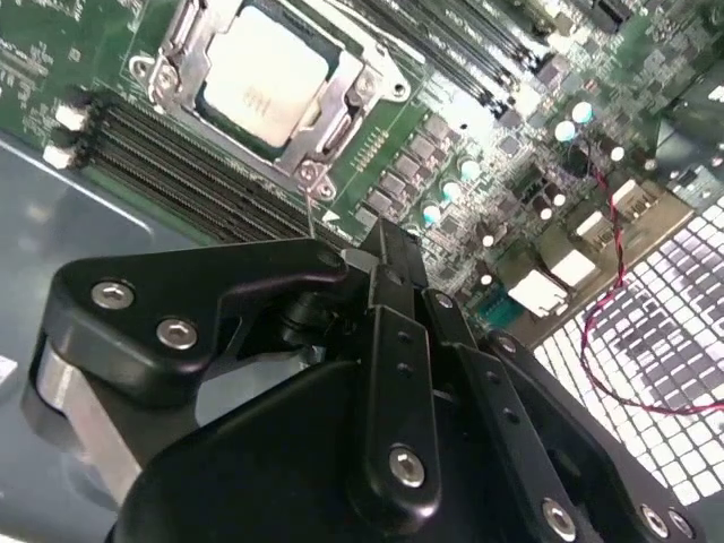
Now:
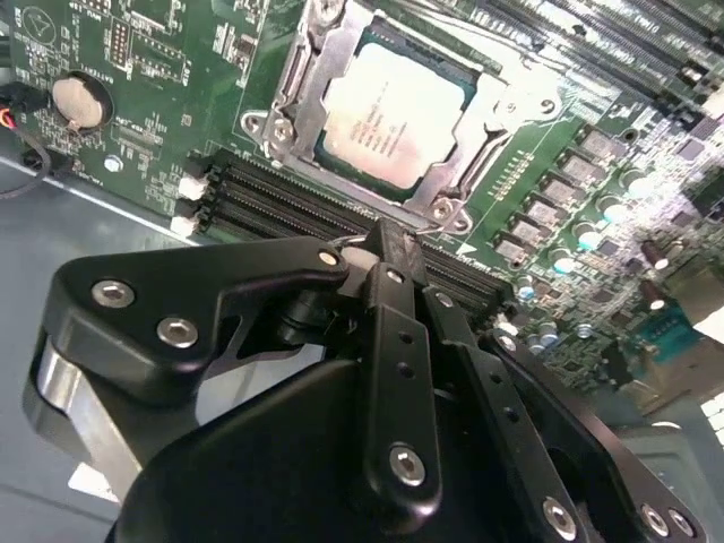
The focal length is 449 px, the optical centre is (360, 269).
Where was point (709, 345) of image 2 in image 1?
[525, 321]
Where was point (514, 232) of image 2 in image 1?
[371, 201]
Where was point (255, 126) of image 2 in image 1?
[142, 71]
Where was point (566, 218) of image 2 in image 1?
[415, 195]
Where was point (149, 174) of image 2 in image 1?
[30, 105]
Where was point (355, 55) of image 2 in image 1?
[237, 15]
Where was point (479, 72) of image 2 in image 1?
[341, 49]
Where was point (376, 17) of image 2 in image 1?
out of view
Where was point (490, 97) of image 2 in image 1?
[350, 73]
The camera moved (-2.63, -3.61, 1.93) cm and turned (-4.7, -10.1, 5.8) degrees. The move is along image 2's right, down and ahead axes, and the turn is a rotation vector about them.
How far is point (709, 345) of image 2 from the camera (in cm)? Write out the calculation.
In image 1: (525, 321)
Lens distortion: small
With the camera's turn undone = (525, 321) rotated by (4.7, 10.1, -5.8) degrees = (624, 264)
Parallax in x = 624 - 709 = -85 px
Pixels from centre = 624 - 360 = 264 px
Depth = (focal length * move right - pixels from centre * move ahead) / parallax = (449 * (-2.63) - 264 * 1.93) / (-85) = (-1180.87 - 509.52) / (-85) = -1690.39 / (-85) = 19.9 cm
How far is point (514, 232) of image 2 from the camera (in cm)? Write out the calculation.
In image 1: (371, 201)
Lens distortion: small
With the camera's turn undone = (371, 201) rotated by (4.7, 10.1, -5.8) degrees = (443, 156)
Parallax in y = 156 - 232 = -76 px
Pixels from centre = 156 - 269 = -113 px
Depth = (focal length * move down - pixels from centre * move ahead) / parallax = (449 * (-3.61) - (-113) * 1.93) / (-76) = (-1620.89 - (-218.09)) / (-76) = -1402.8 / (-76) = 18.5 cm
